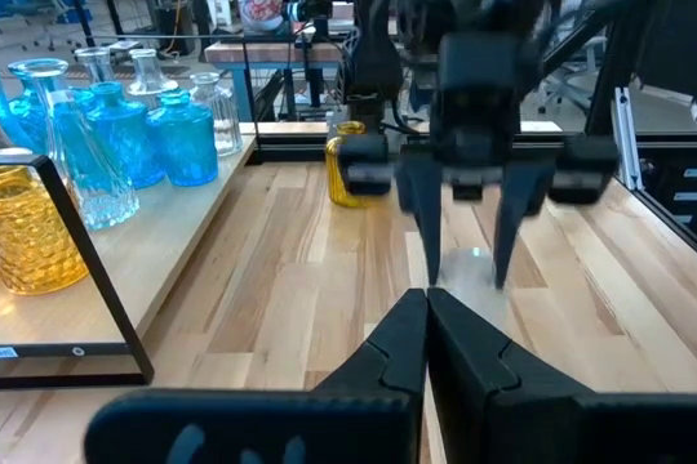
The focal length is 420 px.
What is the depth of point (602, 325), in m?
0.361
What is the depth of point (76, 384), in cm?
30.7
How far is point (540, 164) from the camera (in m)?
0.259
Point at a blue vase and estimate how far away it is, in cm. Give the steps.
Position in the image: (180, 121)
Edge pixels: (176, 89), (187, 186)
Apparent size = √((187 − 176)² + (186 − 89)²) = 98 px
Real size ≈ 10.7 cm
Distance from the camera = focal length × real size / apparent size = 420 × 10.7 / 98 = 45.9 cm
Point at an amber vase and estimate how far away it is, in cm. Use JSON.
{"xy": [25, 246], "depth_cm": 30.8}
